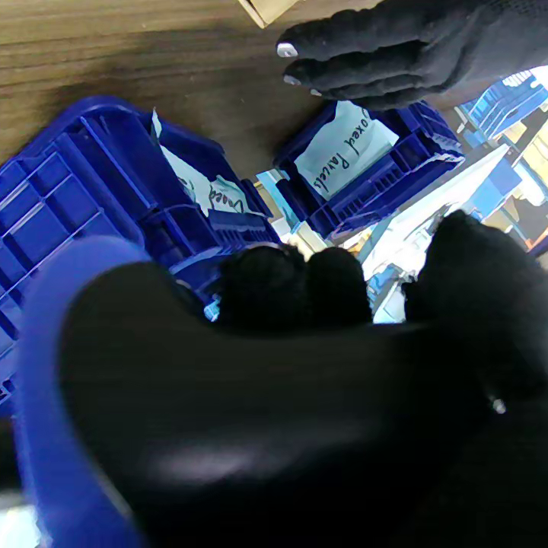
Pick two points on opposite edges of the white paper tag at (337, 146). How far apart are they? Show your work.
Physical span ≈ 7.9 cm
Edge pixels: (318, 131), (364, 169)
Apparent span = √((364 − 318)² + (169 − 131)²) = 60 px
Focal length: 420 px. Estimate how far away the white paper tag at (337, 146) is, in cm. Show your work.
Depth = focal length × physical span / apparent span = 420 × 7.9 / 60 = 55.3 cm
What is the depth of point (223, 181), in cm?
41.7
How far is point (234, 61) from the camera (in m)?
0.369
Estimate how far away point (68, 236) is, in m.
0.260
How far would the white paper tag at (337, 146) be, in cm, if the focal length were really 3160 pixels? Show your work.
Depth = focal length × physical span / apparent span = 3160 × 7.9 / 60 = 416.1 cm
